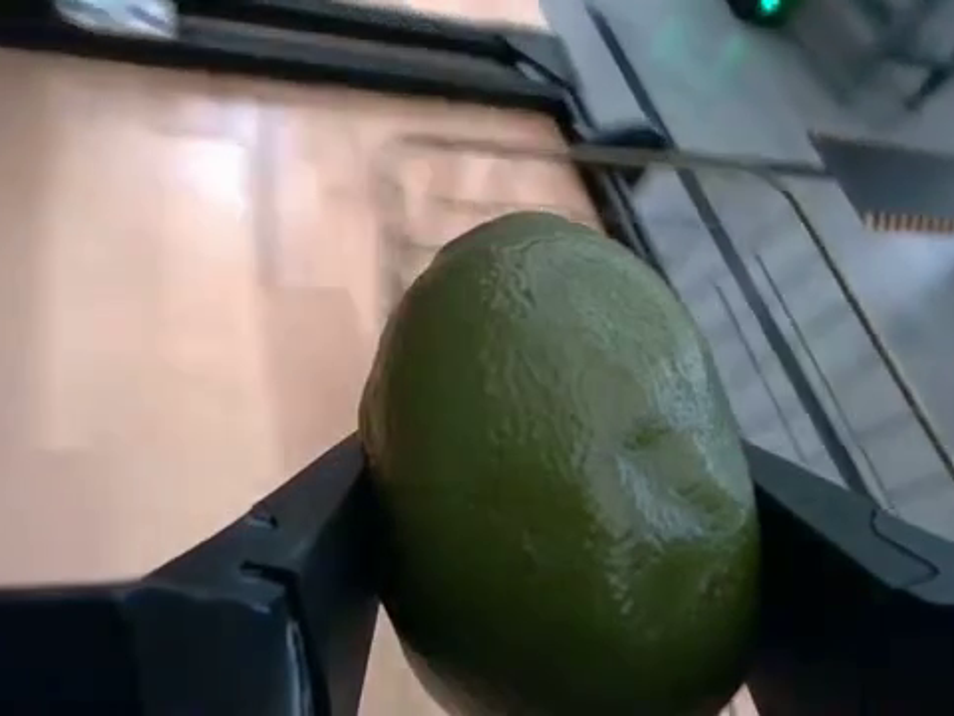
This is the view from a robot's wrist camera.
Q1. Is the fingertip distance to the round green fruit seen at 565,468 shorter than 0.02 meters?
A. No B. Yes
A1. A

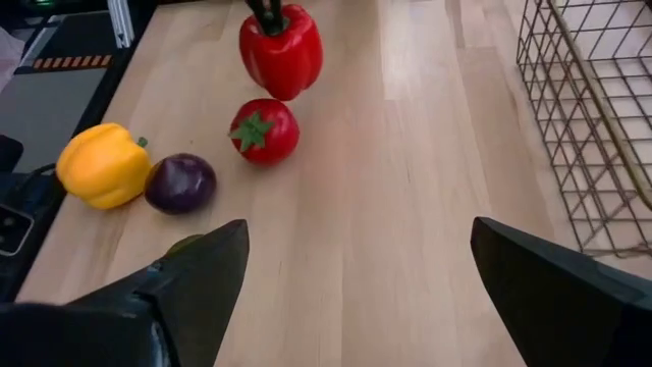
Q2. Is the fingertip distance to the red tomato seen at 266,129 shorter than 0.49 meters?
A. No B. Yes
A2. B

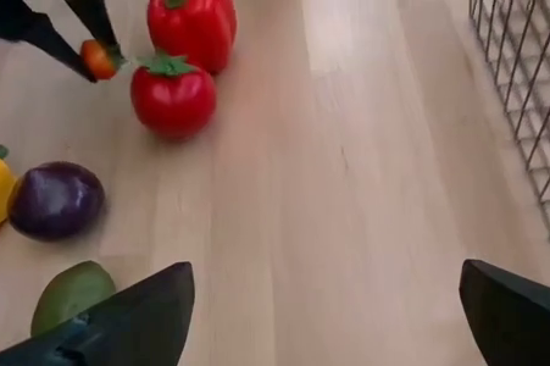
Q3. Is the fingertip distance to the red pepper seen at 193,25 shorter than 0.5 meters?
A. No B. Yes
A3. B

